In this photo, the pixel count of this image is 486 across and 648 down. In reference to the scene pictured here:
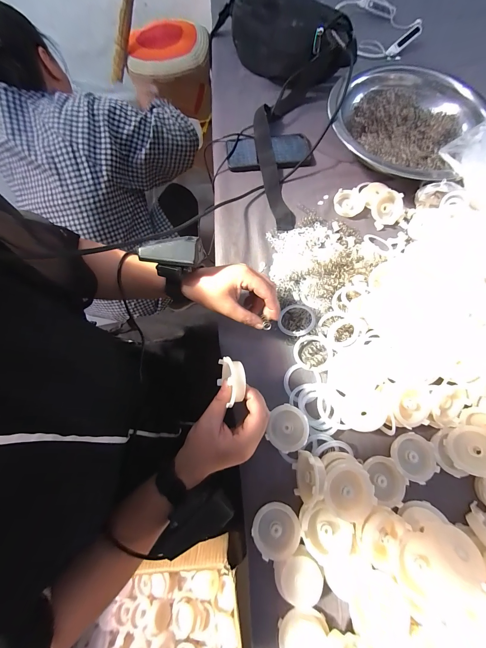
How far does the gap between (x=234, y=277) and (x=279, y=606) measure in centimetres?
37.4

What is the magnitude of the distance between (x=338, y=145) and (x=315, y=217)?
0.539 feet

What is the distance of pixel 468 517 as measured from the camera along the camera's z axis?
30.3 cm

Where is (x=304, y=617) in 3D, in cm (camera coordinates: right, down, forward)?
(6.6, 31.4, 27.2)

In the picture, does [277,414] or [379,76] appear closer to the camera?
[277,414]

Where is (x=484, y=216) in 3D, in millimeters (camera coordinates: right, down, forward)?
(361, -161, 381)

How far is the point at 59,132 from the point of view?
60.8 centimetres

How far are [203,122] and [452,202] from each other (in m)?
1.113

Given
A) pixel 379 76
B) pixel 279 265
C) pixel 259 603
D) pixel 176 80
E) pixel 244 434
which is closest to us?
pixel 244 434

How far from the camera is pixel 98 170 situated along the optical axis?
64.2cm

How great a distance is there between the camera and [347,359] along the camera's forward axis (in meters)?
0.365

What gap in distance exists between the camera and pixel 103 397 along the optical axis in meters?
0.292

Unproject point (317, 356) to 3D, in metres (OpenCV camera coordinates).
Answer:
(0.108, 0.047, 0.367)

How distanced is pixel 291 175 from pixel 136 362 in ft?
1.456

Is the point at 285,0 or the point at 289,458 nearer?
the point at 289,458

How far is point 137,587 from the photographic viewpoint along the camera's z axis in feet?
2.043

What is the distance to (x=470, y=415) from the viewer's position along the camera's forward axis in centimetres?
32.5

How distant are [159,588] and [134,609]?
68 mm

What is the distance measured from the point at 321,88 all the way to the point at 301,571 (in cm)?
87.2

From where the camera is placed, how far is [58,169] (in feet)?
2.012

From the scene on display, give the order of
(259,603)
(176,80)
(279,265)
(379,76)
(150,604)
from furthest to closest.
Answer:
1. (176,80)
2. (150,604)
3. (379,76)
4. (279,265)
5. (259,603)

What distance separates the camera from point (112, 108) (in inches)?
24.86
